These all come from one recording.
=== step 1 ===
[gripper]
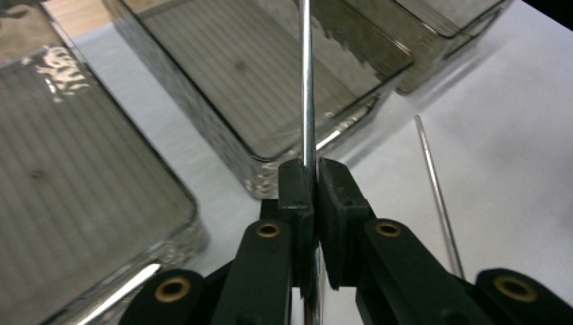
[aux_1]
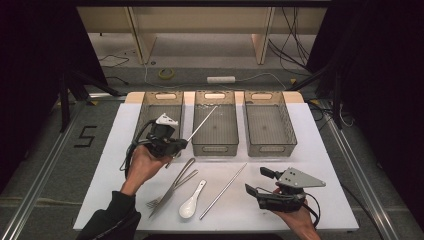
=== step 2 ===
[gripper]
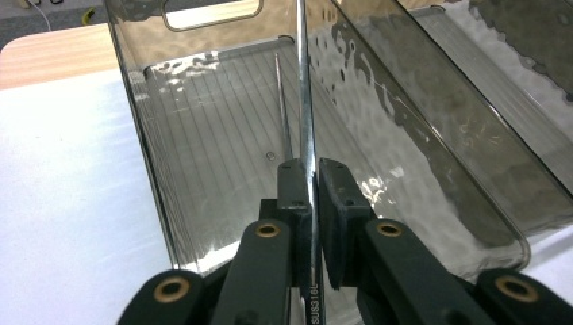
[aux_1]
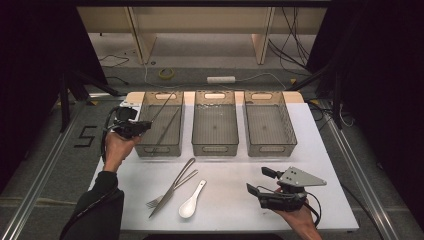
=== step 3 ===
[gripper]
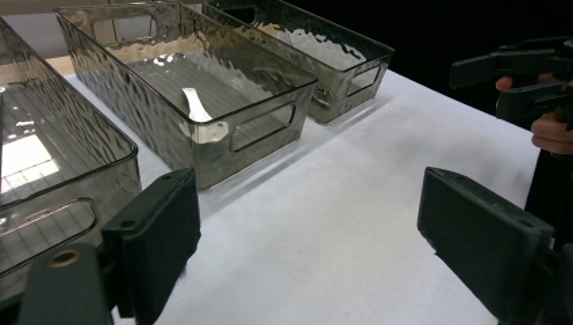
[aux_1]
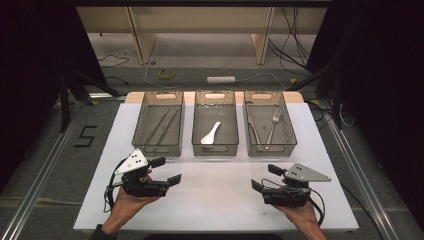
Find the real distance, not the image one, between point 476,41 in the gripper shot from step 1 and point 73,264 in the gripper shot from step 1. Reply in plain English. Close to 44.4 cm.
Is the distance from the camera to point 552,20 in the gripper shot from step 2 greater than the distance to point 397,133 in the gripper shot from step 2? Yes
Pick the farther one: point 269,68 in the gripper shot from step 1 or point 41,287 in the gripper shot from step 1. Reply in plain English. Point 269,68 in the gripper shot from step 1 is more distant.
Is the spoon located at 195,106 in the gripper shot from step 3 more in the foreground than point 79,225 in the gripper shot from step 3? No
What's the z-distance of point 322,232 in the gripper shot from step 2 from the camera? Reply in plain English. 9.0 cm or so.
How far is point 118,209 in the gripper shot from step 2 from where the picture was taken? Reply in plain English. Somewhere near 20.1 cm.
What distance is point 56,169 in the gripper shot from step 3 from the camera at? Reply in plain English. Estimated at 24.8 cm.
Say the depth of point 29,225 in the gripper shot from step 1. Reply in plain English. That's 21.1 cm.
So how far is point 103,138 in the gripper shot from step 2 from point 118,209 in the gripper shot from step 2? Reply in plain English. They're about 6.3 cm apart.
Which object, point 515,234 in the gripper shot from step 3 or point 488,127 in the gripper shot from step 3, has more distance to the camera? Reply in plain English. Point 488,127 in the gripper shot from step 3, it's more distant.
